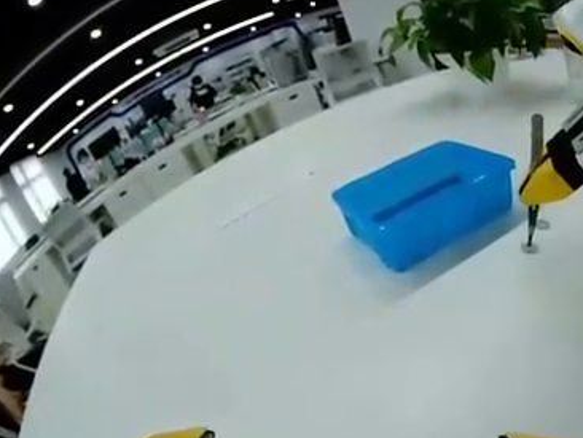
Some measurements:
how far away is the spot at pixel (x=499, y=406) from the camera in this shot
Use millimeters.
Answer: 149 mm.
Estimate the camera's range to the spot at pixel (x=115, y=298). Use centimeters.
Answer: 55.1 cm.
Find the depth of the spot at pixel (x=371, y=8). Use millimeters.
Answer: 2848 mm.
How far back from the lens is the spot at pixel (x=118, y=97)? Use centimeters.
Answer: 471.4 cm.
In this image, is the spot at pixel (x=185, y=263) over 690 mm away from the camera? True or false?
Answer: False.
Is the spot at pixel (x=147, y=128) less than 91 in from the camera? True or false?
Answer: False.
